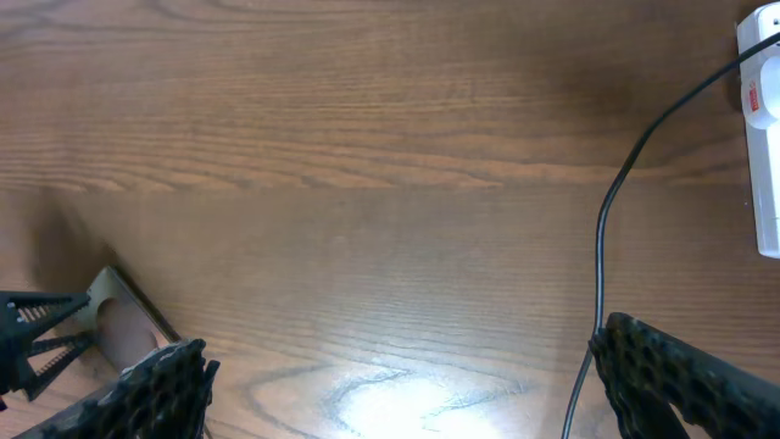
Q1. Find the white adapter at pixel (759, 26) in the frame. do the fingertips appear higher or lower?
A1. Lower

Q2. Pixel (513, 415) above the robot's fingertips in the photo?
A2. No

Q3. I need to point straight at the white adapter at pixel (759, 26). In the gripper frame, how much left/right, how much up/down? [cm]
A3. Right by 29.6 centimetres; up by 8.0 centimetres

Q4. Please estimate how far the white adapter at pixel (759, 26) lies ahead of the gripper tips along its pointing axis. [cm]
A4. 27.9 centimetres

